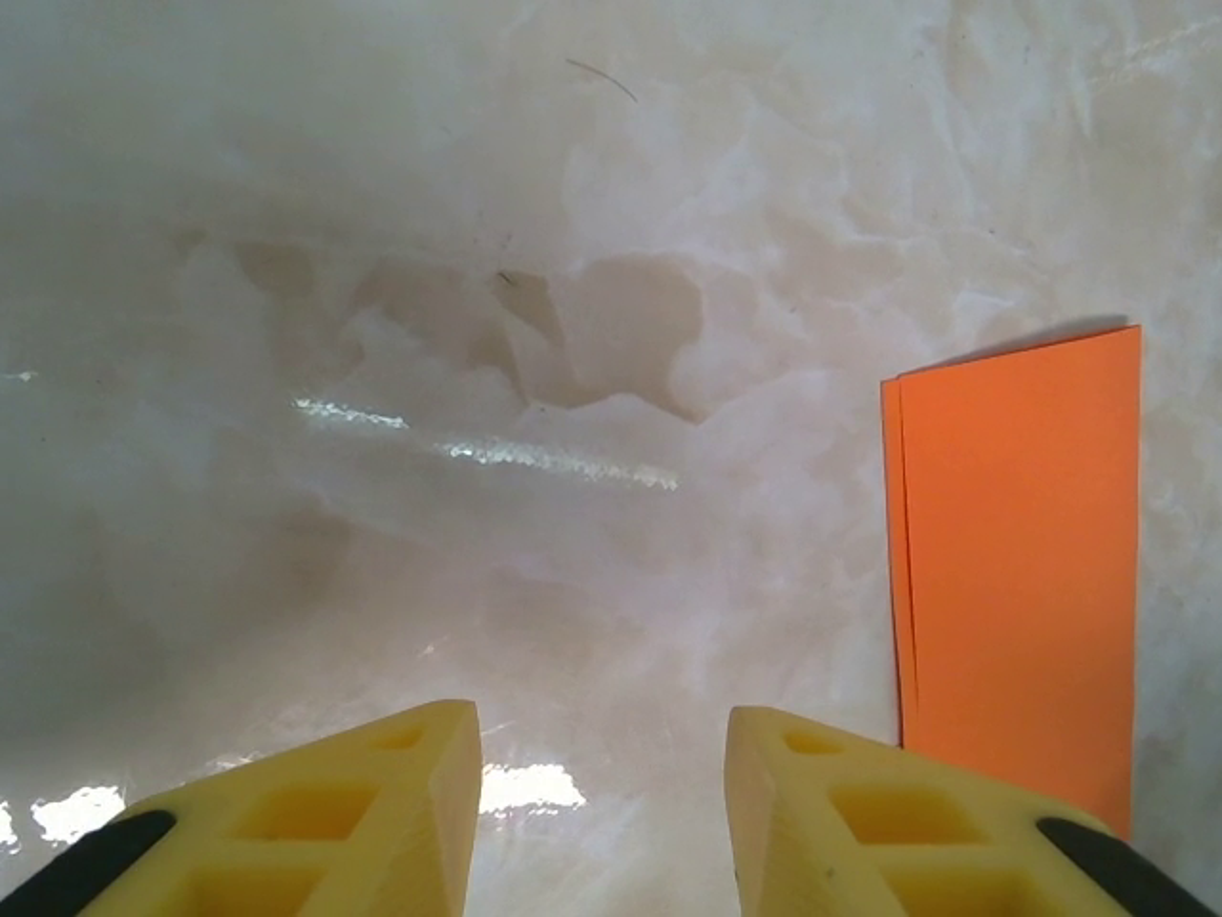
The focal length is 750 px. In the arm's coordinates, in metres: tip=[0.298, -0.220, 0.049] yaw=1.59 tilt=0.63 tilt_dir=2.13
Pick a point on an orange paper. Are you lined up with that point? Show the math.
Orange paper: at (1012, 449)
Spot straight below the gripper: (487, 644)
Gap right in the image ≈ 0.137 m
Gap up in the image ≈ 0.024 m
Image right, in the arm's axes = (cos(yaw), sin(yaw)) = (cos(1.59), sin(1.59)) = (-0.019, 1.000)
Image up, in the arm's axes = (-sin(yaw), cos(yaw)) = (-1.000, -0.019)
Move = gap right × image right + gap up × image up = 0.137 × (-0.019, 1.000) + 0.024 × (-1.000, -0.019) = (-0.027, 0.137) m
New position = tip + move = (0.298, -0.220) + (-0.027, 0.137) = (0.271, -0.083) m
Length of the move = √((-0.027)² + 0.137²) = 0.140 m
Lined up (within 0.02 m)? 0.140 ≥ 0.02, so no
